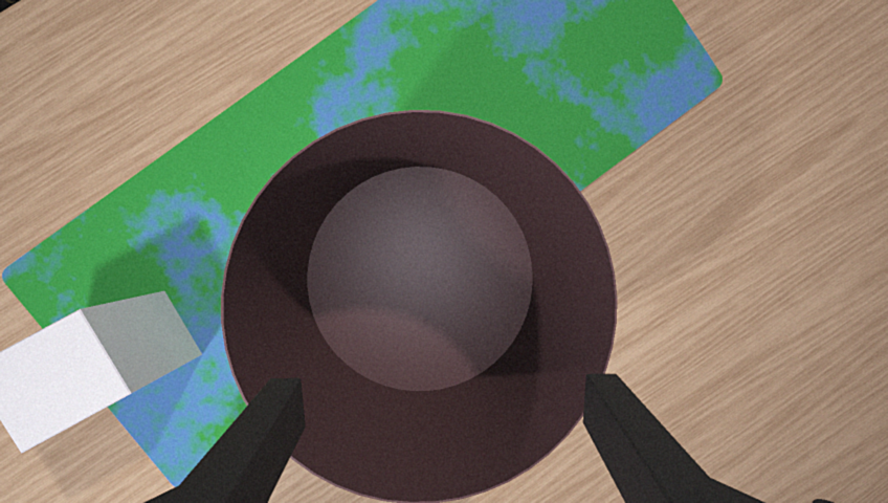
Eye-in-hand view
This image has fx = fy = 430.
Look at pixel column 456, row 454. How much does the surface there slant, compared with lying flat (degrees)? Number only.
89

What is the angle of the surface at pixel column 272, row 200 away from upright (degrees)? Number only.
0

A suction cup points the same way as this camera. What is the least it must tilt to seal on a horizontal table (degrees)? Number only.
4

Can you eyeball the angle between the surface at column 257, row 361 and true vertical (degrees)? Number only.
0

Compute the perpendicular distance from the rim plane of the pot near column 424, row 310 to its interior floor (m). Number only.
0.15

